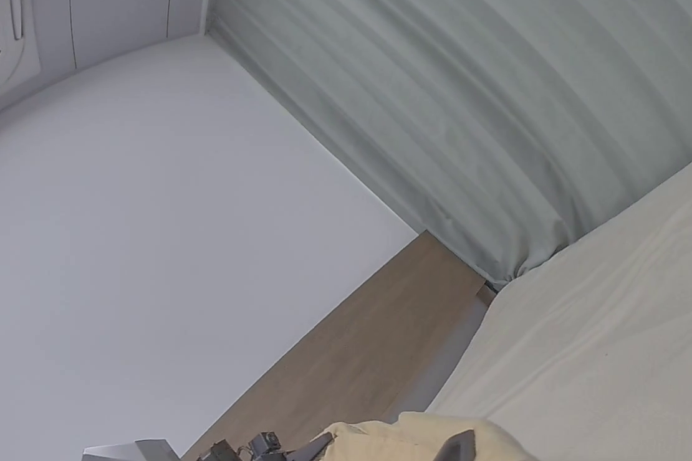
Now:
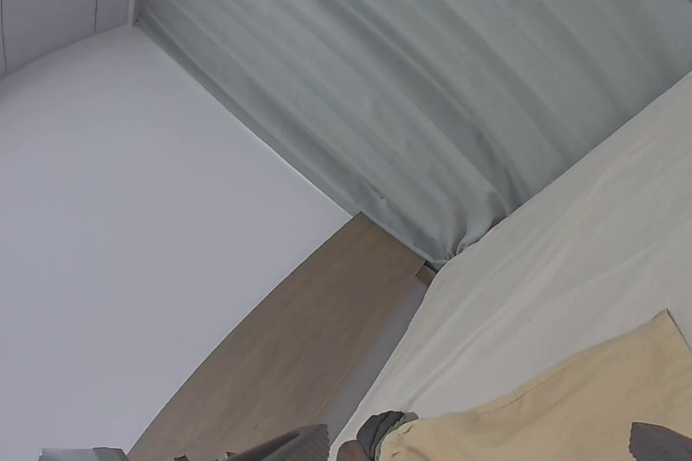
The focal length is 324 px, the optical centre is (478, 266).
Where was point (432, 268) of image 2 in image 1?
[493, 288]
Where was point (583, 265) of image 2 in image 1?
[657, 307]
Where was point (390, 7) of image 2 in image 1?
[468, 39]
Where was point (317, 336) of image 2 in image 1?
[383, 347]
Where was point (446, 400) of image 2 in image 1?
[522, 420]
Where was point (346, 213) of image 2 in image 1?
[413, 231]
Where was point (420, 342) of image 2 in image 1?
[486, 362]
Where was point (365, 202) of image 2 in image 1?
[431, 221]
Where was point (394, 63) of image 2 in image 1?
[470, 92]
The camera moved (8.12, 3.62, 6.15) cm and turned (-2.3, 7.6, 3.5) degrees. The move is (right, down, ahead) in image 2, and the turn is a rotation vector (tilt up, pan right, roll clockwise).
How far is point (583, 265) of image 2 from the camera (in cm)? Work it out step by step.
Same point in image 1: (657, 307)
Lens distortion: too large to triangulate
Depth: about 52.0 cm
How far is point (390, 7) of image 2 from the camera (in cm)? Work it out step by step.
Same point in image 1: (468, 39)
Lens distortion: too large to triangulate
Depth: about 88.0 cm
